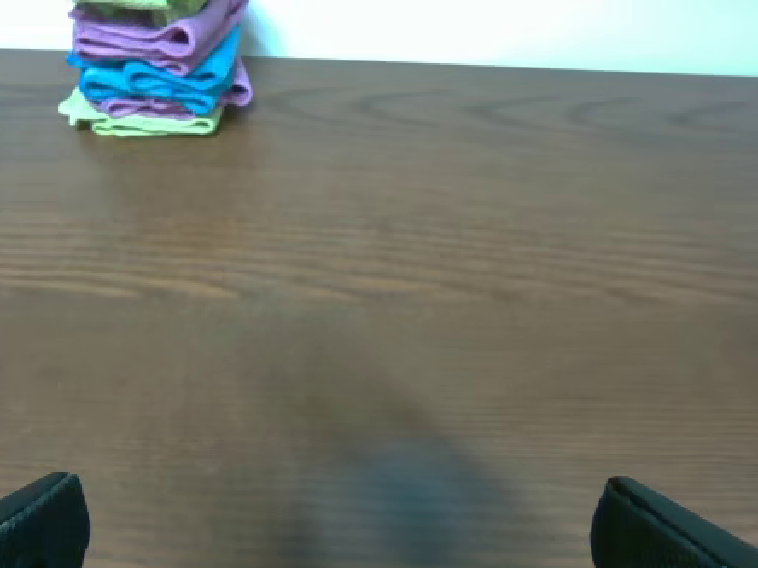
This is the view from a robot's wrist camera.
> Gripper needs to go left or right to reach the cloth at <116, 34>? Use a full sentence.
In the photo, the cloth at <116, 34> is found to the left of the gripper.
> Up or down, and how much, to bring the fingers in line with the cloth at <116, 34> in the wrist camera picture? Use a full sentence.
From the hand camera's perspective, the cloth at <116, 34> is offset from the gripper centerline by 7.4 cm up.
> would 90 cm of forward travel leave the gripper short of the cloth at <116, 34>
Answer yes or no.
No.
